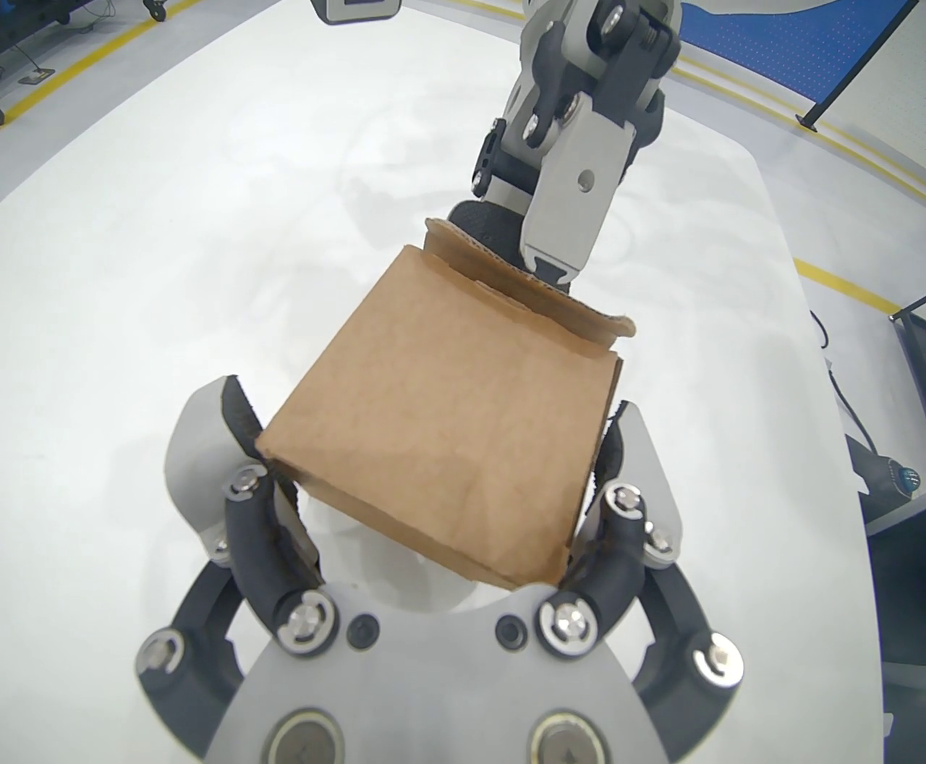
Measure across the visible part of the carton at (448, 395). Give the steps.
True size: about 8.2 cm
Endpoints: (335, 335), (592, 472)
Size in the image = sqrt((592 - 335)^2 + (472 - 335)^2) = 291 px
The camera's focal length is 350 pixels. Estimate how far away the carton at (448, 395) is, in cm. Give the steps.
Depth = focal length * true size / size in the image = 350 * 8.2 / 291 = 9.9 cm
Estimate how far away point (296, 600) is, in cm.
6.2
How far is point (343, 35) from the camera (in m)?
0.331
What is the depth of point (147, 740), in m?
0.105
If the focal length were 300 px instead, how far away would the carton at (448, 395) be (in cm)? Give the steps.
Depth = focal length * true size / size in the image = 300 * 8.2 / 291 = 8.5 cm
